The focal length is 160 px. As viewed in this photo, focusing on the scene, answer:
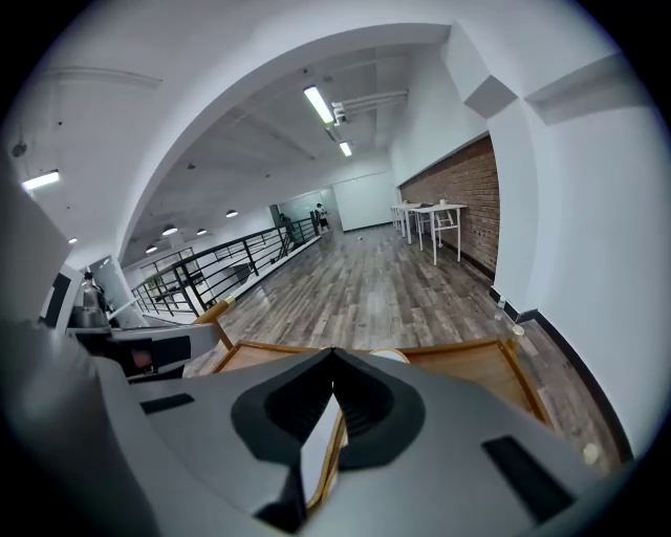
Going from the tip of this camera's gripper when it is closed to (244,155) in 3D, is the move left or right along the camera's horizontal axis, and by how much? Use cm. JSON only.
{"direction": "left", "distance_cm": 253.0}

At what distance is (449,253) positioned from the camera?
2.193 m

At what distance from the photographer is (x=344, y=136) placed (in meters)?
3.833

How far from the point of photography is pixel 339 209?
5607mm

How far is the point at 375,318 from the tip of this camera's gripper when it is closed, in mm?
1376

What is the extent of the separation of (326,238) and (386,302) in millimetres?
4813

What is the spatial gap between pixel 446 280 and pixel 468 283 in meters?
0.246

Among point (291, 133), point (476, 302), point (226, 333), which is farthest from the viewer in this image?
point (291, 133)

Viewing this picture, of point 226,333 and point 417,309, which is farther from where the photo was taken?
point 226,333

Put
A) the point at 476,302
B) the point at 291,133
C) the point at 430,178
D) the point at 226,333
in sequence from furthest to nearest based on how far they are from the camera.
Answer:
the point at 291,133 → the point at 430,178 → the point at 226,333 → the point at 476,302

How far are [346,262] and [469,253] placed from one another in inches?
79.87

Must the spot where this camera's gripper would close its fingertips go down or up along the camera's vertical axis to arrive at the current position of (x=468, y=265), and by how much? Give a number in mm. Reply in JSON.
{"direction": "up", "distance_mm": 155}

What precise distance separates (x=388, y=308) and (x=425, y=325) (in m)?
0.392

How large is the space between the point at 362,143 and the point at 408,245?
4.122 metres

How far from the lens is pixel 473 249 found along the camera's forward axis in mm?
1611

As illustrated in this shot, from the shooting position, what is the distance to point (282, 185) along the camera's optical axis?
5.497 m

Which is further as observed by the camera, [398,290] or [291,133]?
[291,133]

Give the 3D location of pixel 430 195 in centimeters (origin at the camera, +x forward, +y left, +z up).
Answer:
(266.9, -191.7, 154.3)

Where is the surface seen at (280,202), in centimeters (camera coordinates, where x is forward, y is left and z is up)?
(577.0, 207.3, 277.9)

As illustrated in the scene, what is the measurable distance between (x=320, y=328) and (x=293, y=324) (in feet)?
1.117

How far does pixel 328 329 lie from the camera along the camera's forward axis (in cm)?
140.0

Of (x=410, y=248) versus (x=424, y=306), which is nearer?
(x=424, y=306)

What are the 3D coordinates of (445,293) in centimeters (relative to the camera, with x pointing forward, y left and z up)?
(139.5, -111.9, -19.5)

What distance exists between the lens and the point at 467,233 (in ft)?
5.587

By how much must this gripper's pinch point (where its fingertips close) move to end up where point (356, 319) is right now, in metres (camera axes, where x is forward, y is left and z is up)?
(1.327, -0.227, -0.372)

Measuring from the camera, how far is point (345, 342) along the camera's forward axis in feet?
3.961

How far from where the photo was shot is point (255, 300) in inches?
95.00
